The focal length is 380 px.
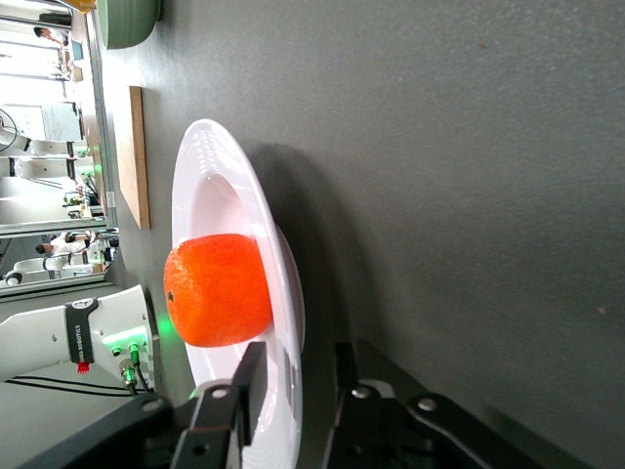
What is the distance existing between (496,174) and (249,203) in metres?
0.101

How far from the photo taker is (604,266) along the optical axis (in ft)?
0.276

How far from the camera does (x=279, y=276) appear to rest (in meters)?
0.140

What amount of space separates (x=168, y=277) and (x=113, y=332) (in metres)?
0.616

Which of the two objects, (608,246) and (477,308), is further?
(477,308)

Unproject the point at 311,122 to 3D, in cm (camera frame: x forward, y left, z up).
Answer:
(18.1, 0.2, 5.4)

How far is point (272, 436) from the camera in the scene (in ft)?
0.607

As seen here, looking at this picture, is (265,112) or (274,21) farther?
(265,112)

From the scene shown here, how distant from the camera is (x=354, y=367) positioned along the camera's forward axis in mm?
138

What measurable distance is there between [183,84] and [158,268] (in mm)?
350

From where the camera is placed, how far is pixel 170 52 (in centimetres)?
40.1

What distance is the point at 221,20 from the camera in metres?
0.267

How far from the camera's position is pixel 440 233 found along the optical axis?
12.2cm

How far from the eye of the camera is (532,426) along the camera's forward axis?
102 millimetres

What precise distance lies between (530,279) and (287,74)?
0.499ft

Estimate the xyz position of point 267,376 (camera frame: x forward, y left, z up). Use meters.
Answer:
(0.162, 0.021, -0.061)

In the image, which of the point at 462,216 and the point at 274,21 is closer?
the point at 462,216

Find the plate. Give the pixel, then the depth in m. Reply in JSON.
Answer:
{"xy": [210, 186], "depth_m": 0.249}
